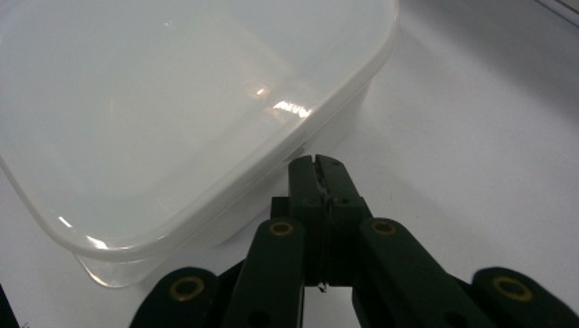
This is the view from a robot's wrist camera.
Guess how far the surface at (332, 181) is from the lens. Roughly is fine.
~9 cm

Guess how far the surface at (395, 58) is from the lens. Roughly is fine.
~16 cm

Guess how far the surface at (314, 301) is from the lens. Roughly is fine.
~13 cm

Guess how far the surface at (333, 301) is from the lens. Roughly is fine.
~13 cm

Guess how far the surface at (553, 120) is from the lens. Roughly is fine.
~14 cm

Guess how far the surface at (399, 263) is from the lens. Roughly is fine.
~6 cm

